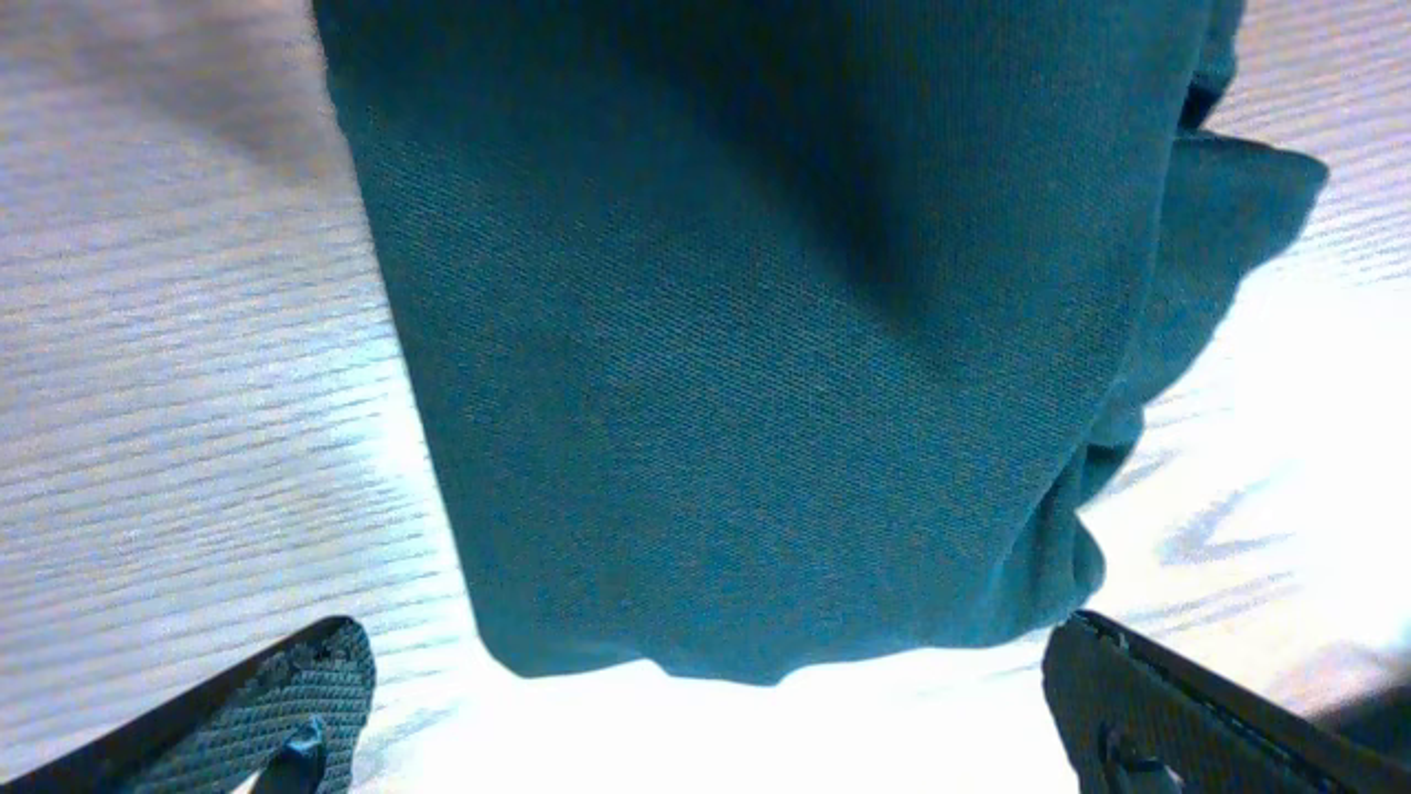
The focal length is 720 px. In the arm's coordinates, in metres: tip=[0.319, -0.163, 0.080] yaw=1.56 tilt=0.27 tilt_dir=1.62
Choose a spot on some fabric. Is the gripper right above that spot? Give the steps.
Fabric: at (821, 250)
Spot straight below the gripper: (618, 410)
Error right in the image ~ 0.044 m
Error up in the image ~ 0.035 m
Image right, in the arm's axes = (cos(yaw), sin(yaw)) = (cos(1.56), sin(1.56)) = (0.011, 1.000)
Image up, in the arm's axes = (-sin(yaw), cos(yaw)) = (-1.000, 0.011)
Move = error right * image right + error up * image up = 0.044 * (0.011, 1.000) + 0.035 * (-1.000, 0.011) = (-0.035, 0.044) m
Target = tip + move = (0.319, -0.163) + (-0.035, 0.044) = (0.284, -0.119) m
Distance to move = sqrt((-0.035)**2 + 0.044**2) = 0.056 m
Lined up (within 0.02 m)? 0.056 >= 0.02, so no
